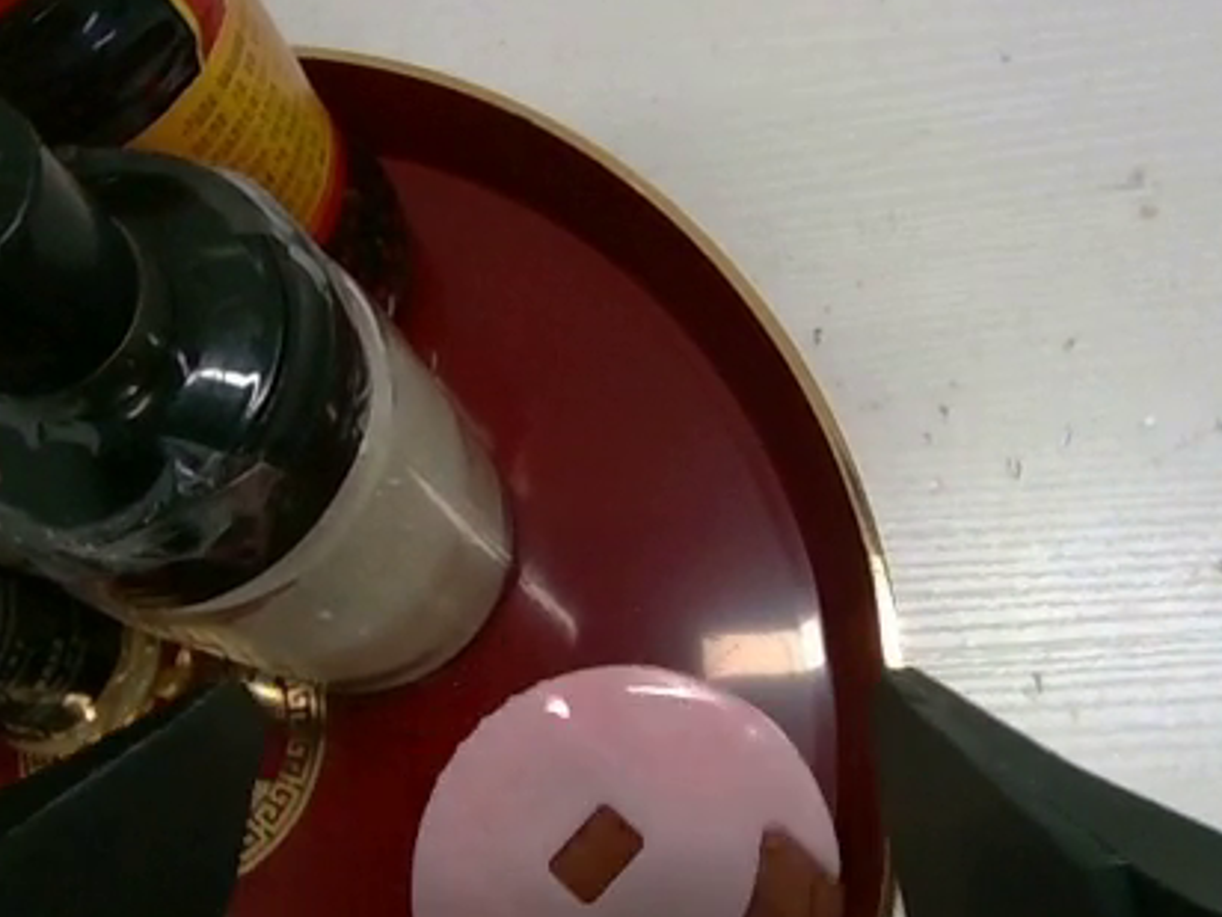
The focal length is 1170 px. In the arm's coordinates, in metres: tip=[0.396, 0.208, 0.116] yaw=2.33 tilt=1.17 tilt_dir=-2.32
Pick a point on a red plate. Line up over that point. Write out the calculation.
Red plate: at (858, 571)
Spot straight below the gripper: (637, 765)
Offset right in the picture: about 0.043 m
Offset up in the picture: about 0.034 m
Picture right, in the arm's axes = (cos(yaw), sin(yaw)) = (cos(2.33), sin(2.33)) = (-0.688, 0.725)
Picture up, in the arm's axes = (-sin(yaw), cos(yaw)) = (-0.725, -0.688)
Move = offset right * picture right + offset up * picture up = 0.043 * (-0.688, 0.725) + 0.034 * (-0.725, -0.688) = (-0.054, 0.008) m
Goal = tip + move = (0.396, 0.208) + (-0.054, 0.008) = (0.342, 0.216) m
Length of the move = sqrt((-0.054)^2 + 0.008^2) = 0.055 m
Lined up before moving (within 0.02 m)? 0.055 >= 0.02, so no
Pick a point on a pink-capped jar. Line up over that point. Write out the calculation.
Pink-capped jar: at (627, 888)
Spot straight below the gripper: (637, 765)
Offset right in the picture: about -0.003 m
Offset up in the picture: about -0.022 m
Picture right, in the arm's axes = (cos(yaw), sin(yaw)) = (cos(2.33), sin(2.33)) = (-0.688, 0.725)
Picture up, in the arm's axes = (-sin(yaw), cos(yaw)) = (-0.725, -0.688)
Move = offset right * picture right + offset up * picture up = -0.003 * (-0.688, 0.725) + (-0.022) * (-0.725, -0.688) = (0.018, 0.013) m
Goal = tip + move = (0.396, 0.208) + (0.018, 0.013) = (0.414, 0.221) m
Length of the move = sqrt(0.018^2 + 0.013^2) = 0.022 m
Lined up before moving (within 0.02 m)? 0.022 >= 0.02, so no
